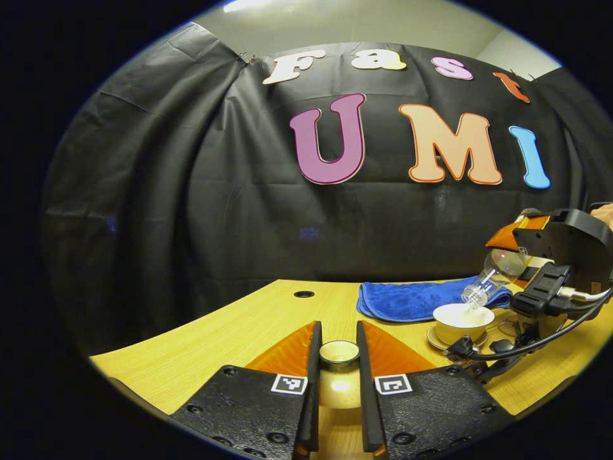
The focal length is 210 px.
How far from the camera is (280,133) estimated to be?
2.133 ft

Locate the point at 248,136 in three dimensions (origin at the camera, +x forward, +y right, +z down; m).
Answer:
(0.651, -0.225, -0.380)

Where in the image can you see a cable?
[542,342]

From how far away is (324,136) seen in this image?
1.878ft

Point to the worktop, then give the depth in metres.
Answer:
[232,329], 0.288 metres

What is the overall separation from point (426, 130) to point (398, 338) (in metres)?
0.623

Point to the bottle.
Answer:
(488,276)

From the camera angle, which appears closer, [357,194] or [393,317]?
[393,317]

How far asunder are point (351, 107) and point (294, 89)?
0.357m

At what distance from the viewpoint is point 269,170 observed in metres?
0.654

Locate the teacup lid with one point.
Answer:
(339, 352)

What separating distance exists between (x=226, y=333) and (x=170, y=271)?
1.185 ft

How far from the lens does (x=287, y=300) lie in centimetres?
45.7

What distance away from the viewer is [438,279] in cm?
51.8

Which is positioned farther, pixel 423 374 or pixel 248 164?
pixel 248 164

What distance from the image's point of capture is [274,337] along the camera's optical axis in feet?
0.885

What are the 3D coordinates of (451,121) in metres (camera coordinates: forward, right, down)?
(0.452, 0.453, -0.415)

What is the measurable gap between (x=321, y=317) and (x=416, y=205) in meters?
0.428

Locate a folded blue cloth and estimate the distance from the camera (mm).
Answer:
(407, 299), 339 mm

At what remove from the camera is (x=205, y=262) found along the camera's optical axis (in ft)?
1.893

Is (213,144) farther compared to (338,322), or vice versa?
(213,144)

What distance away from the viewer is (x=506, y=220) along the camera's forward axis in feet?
1.337
